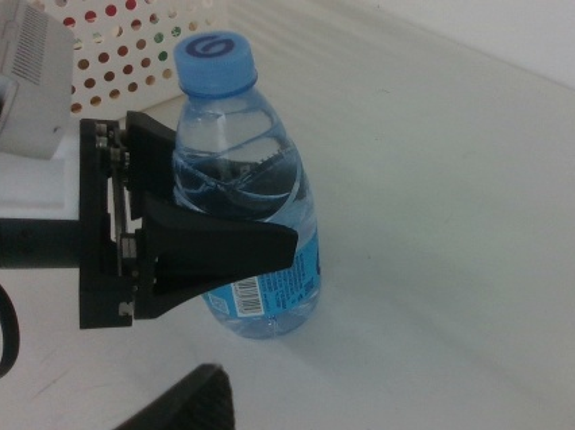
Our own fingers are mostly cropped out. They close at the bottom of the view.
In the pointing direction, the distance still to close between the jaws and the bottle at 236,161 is 16 cm.
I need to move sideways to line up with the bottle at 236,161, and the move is 7 cm left.
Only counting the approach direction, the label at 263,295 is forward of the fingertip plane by 19 cm.
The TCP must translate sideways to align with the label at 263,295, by 7 cm left.
